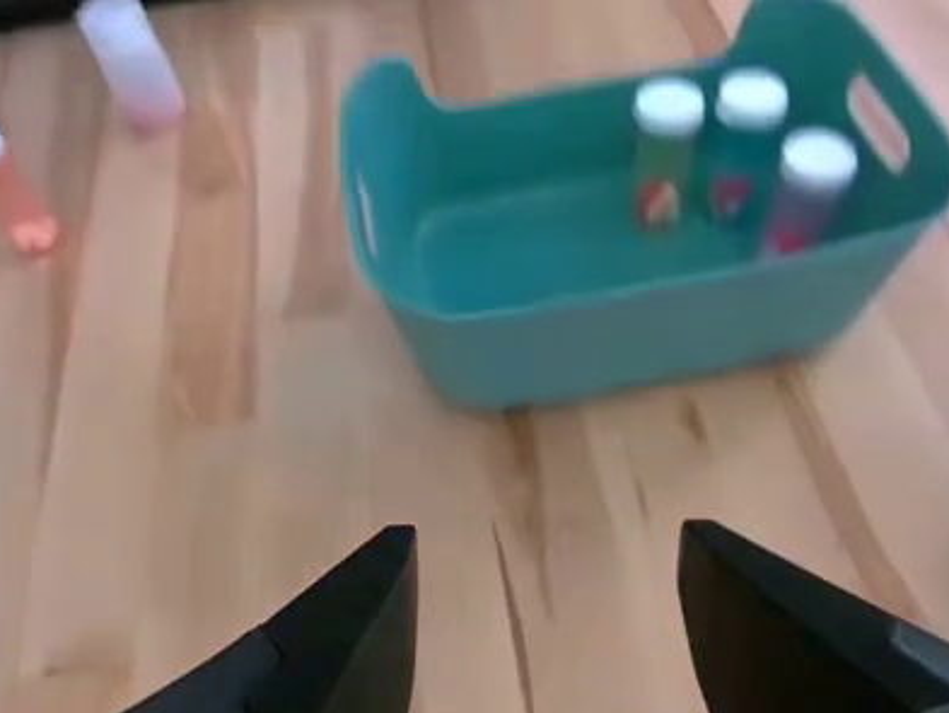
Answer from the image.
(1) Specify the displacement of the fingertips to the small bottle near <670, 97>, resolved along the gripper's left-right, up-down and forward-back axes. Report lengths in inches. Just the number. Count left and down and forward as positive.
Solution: (-2.3, -2.7, 9.4)
